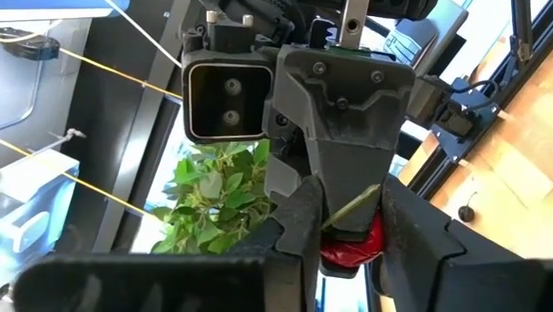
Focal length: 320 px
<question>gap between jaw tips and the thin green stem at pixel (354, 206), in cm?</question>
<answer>1.1 cm</answer>
